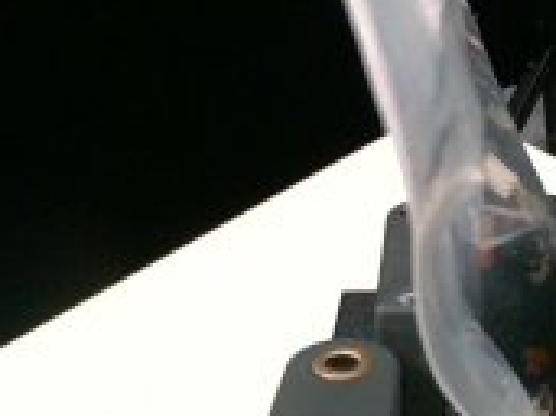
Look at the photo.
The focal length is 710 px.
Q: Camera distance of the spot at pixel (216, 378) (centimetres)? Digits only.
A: 41.8
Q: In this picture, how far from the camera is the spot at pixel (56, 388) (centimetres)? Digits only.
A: 45.4
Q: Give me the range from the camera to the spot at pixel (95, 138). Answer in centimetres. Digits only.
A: 99.4
